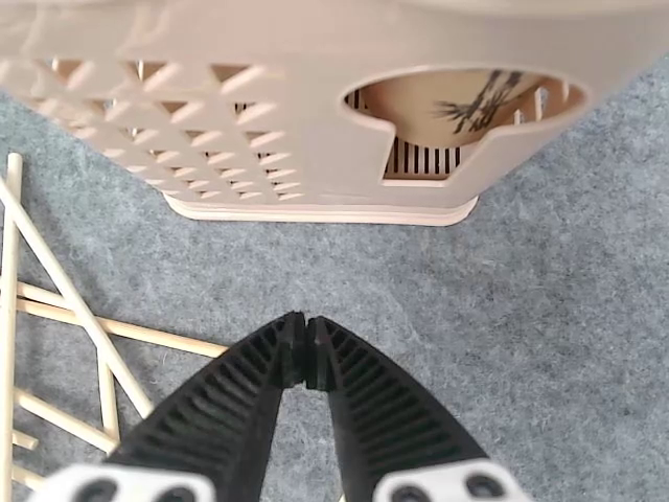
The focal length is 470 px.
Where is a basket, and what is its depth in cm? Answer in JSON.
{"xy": [262, 63], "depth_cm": 8.5}
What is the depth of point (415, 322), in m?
0.208
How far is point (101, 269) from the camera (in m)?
0.212
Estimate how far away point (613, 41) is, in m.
0.074
